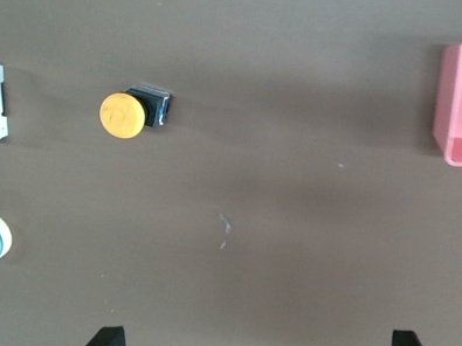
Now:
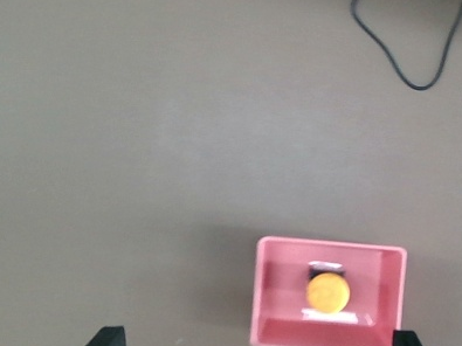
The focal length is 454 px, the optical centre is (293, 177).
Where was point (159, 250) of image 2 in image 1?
[318, 66]
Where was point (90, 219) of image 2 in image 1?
[236, 33]
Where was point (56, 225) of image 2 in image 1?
[197, 42]
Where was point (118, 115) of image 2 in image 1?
out of view
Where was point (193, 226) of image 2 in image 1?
[356, 35]
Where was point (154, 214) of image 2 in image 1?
[311, 23]
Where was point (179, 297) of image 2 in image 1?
[341, 118]
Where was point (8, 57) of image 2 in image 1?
out of view
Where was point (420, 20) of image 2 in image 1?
out of view
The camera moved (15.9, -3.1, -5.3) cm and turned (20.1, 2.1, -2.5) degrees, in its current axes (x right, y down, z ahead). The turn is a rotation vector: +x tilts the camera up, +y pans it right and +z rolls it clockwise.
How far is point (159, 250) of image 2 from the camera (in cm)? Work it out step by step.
In image 1: (318, 66)
Lens distortion: small
Without the rotation = (318, 66) rotated by (-20.1, -2.1, 2.5) degrees = (302, 228)
Parallax in x = 302 - 159 = 143 px
Pixels from centre = 302 - 293 = 9 px
Depth = (focal length * move right - pixels from centre * move ahead) / parallax = (454 * 15.9 - 9 * (-5.3)) / 143 = (7218.6 - (-47.7)) / 143 = 7266.3 / 143 = 50.8 cm
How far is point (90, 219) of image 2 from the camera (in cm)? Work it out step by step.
In image 1: (236, 33)
Lens distortion: small
Without the rotation = (236, 33) rotated by (-20.1, -2.1, 2.5) degrees = (225, 194)
Parallax in x = 225 - 90 = 135 px
Pixels from centre = 225 - 293 = -68 px
Depth = (focal length * move right - pixels from centre * move ahead) / parallax = (454 * 15.9 - (-68) * (-5.3)) / 135 = (7218.6 - 360.4) / 135 = 6858.2 / 135 = 50.8 cm
